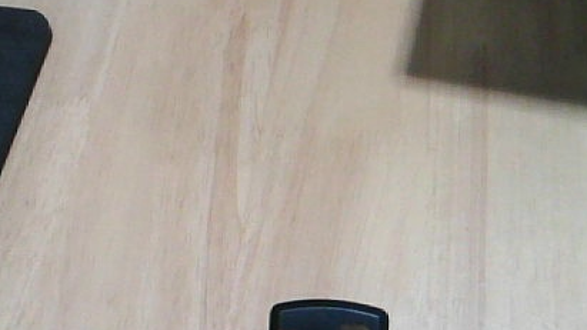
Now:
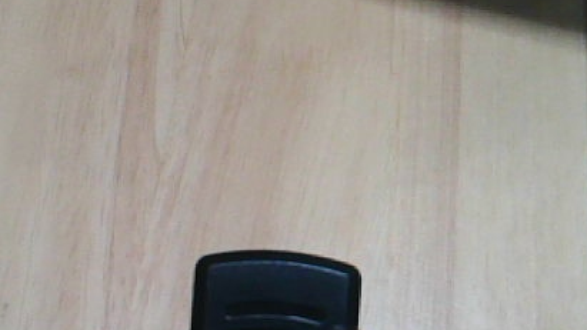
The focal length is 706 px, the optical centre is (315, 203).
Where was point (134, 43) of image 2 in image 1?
[220, 134]
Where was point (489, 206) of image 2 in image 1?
[513, 258]
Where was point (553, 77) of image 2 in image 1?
[567, 147]
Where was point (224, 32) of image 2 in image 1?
[291, 121]
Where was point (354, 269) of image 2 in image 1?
[383, 312]
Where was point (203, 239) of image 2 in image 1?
[276, 291]
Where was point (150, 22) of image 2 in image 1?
[232, 116]
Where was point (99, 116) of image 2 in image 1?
[193, 194]
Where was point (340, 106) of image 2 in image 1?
[386, 178]
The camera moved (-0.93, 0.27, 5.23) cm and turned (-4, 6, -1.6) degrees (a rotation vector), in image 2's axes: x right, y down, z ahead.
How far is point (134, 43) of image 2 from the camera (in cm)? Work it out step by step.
Same point in image 1: (220, 134)
Lens distortion: small
With the camera's turn undone = (220, 134) rotated by (4, -6, 1.6) degrees = (145, 78)
Parallax in y = 78 - 43 = 35 px
Pixels from centre = 78 - 203 = -125 px
Depth = (focal length · move down - pixels from centre · move ahead) / parallax = (706 · 0.27 - (-125) · 5.23) / 35 = (190.62 - (-653.75)) / 35 = 844.37 / 35 = 24.1 cm
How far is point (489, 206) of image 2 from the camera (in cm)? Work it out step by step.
Same point in image 1: (513, 258)
Lens distortion: small
With the camera's turn undone = (513, 258) rotated by (4, -6, 1.6) degrees = (434, 212)
Parallax in x = 434 - 489 = -55 px
Pixels from centre = 434 - 315 = 119 px
Depth = (focal length · move right - pixels from centre · move ahead) / parallax = (706 · (-0.93) - 119 · 5.23) / (-55) = (-656.58 - 622.37) / (-55) = -1278.95 / (-55) = 23.3 cm
